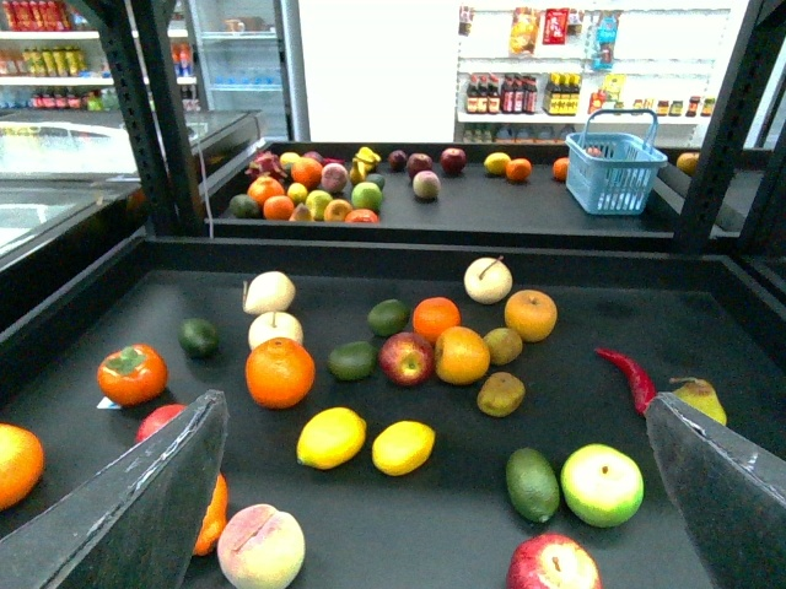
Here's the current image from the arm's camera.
1. Longest side of the avocado — how long?
A) 15 cm
B) 8 cm
C) 5 cm
B
2. Which is further off, the red chilli or the avocado?
A) the avocado
B) the red chilli
B
3. Verify: width of the avocado > 10 cm?
A) No
B) Yes
A
4. Seen from the camera, which is farther off, the bigger lemon or the red apple at [405, 357]?
A) the red apple
B) the bigger lemon
A
